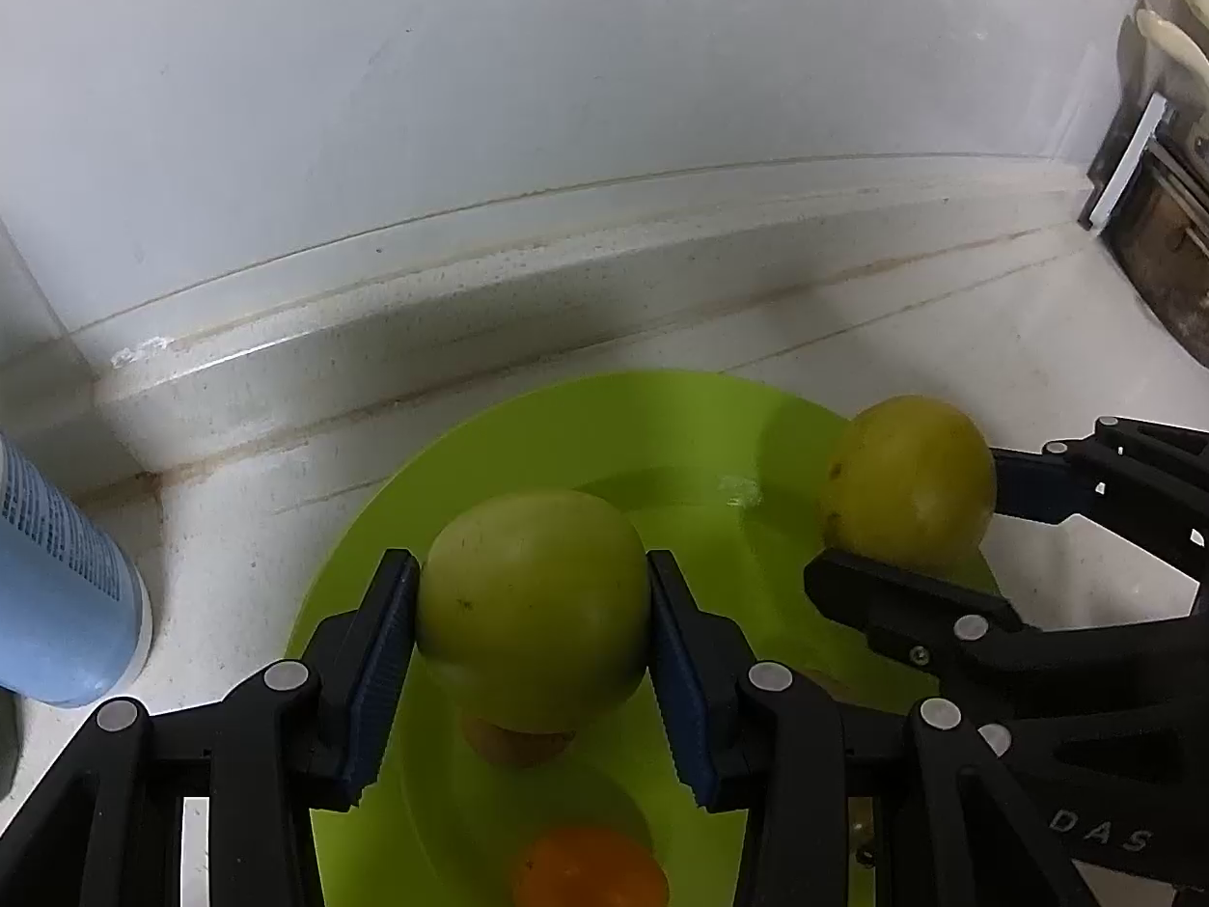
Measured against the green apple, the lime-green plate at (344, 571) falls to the left in the image.
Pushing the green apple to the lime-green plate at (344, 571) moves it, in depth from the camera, farther
